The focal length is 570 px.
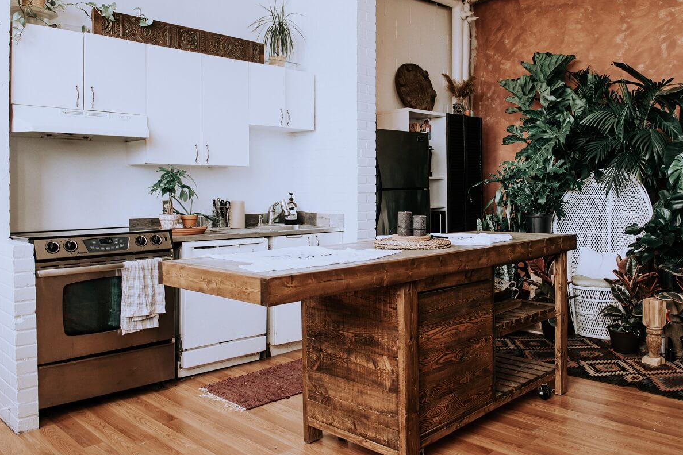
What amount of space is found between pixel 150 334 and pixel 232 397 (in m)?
0.64

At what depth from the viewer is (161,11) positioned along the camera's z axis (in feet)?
13.9

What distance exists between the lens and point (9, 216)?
3.33 meters

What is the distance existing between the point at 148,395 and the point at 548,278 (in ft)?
9.79

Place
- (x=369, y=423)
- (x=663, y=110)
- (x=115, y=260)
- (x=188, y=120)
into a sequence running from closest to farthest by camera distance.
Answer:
(x=369, y=423) → (x=115, y=260) → (x=188, y=120) → (x=663, y=110)

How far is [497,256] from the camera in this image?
111 inches

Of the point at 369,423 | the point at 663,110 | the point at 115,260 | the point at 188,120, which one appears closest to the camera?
the point at 369,423

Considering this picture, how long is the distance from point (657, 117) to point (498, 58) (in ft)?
6.98

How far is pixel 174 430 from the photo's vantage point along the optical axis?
2897 mm

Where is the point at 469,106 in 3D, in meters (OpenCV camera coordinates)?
(1.51, -1.42, 6.68)

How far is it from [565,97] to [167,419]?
177 inches

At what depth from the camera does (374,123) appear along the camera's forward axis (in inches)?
183

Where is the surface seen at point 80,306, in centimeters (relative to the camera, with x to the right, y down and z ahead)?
(-147, 45, 321)

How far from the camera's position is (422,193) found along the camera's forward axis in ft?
17.5

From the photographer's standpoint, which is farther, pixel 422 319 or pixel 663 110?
pixel 663 110

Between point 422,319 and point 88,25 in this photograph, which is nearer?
point 422,319

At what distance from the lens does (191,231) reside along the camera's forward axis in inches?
154

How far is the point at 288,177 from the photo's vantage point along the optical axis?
5.10m

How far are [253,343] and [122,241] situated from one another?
4.04ft

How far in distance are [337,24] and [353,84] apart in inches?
21.5

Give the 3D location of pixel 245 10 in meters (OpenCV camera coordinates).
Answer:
(-0.81, -1.83, 4.79)

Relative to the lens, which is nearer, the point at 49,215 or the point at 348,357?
the point at 348,357

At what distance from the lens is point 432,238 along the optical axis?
2.78 meters
